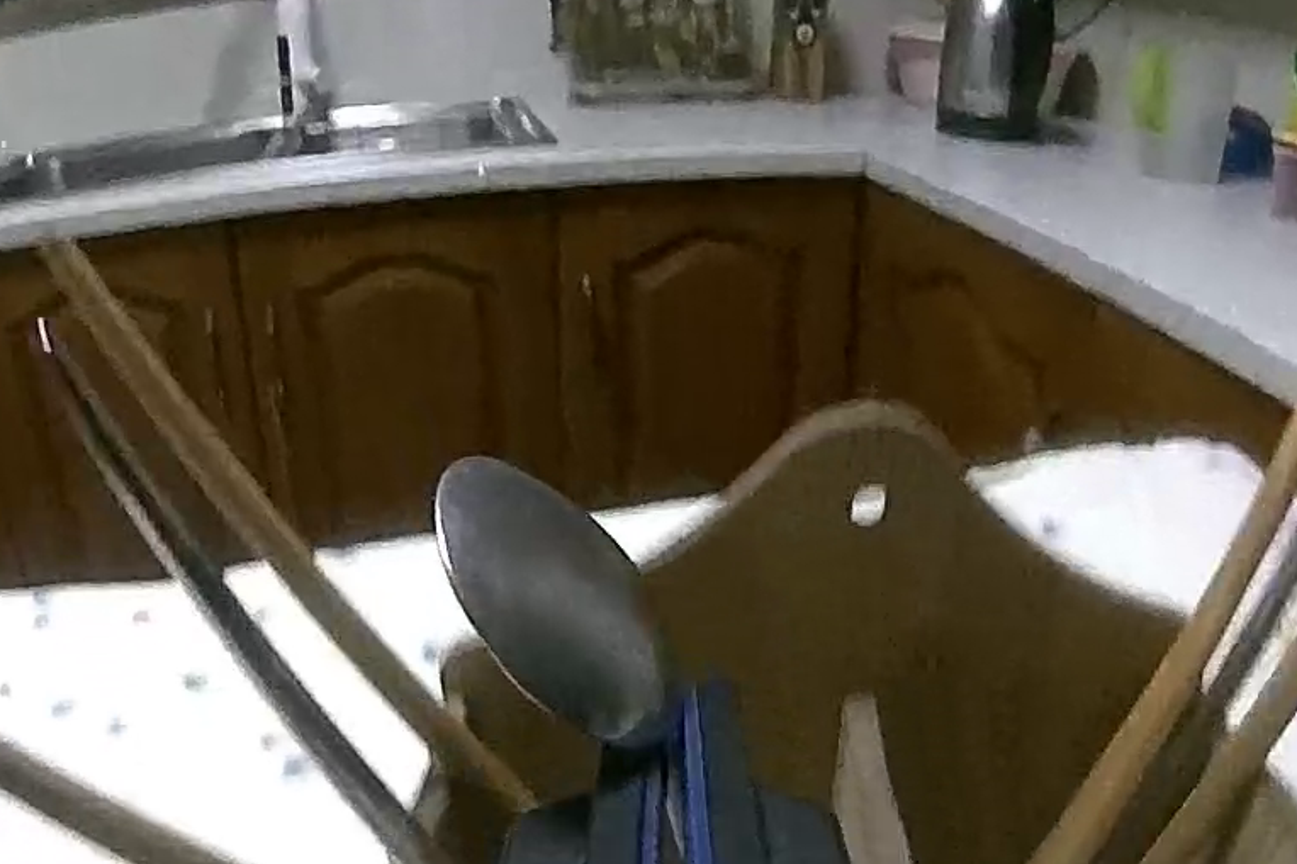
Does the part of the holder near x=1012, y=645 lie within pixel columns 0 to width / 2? no
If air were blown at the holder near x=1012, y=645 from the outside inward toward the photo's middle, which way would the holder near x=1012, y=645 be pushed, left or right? left
